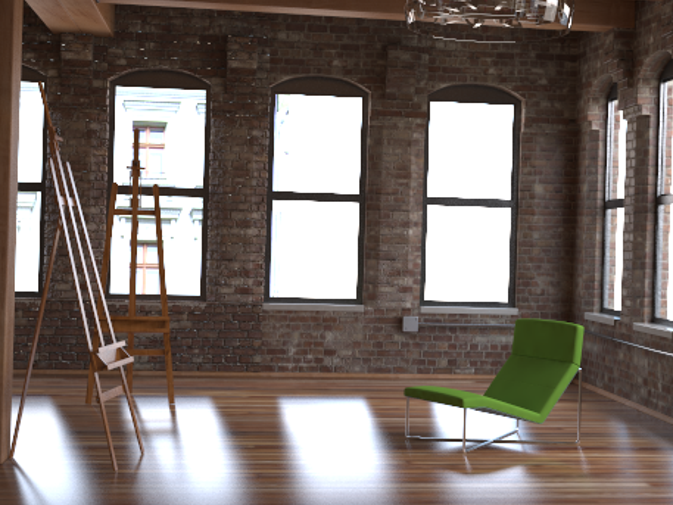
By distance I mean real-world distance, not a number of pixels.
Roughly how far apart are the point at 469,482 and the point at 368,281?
551cm

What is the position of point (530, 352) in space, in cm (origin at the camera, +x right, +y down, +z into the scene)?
(131, 68, 874)

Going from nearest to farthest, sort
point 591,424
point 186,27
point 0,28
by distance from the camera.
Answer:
point 0,28
point 591,424
point 186,27

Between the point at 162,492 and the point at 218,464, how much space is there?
863 millimetres

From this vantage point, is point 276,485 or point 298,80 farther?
point 298,80

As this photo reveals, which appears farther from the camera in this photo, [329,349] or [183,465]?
[329,349]

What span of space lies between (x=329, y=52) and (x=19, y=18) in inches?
201

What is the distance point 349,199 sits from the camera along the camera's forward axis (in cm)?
1251

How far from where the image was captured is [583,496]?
6.65 metres

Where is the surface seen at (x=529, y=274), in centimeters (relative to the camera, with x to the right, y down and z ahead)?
(187, 21, 1253)

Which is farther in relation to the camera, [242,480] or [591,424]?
[591,424]

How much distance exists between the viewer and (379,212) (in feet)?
40.7

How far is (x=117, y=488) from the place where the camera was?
22.1 feet

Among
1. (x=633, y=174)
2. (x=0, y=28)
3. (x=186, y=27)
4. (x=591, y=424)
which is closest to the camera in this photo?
(x=0, y=28)

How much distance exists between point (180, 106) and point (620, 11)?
13.9 feet

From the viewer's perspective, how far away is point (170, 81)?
12.4 meters

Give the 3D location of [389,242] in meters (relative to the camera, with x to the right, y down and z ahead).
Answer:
(0.51, -0.10, 12.40)

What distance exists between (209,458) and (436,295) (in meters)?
5.28

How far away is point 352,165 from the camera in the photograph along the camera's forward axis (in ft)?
41.1

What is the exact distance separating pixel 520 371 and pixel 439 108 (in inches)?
177

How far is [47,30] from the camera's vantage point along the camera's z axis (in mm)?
12077

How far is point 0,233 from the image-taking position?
24.1ft

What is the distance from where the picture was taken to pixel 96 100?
12.1 m
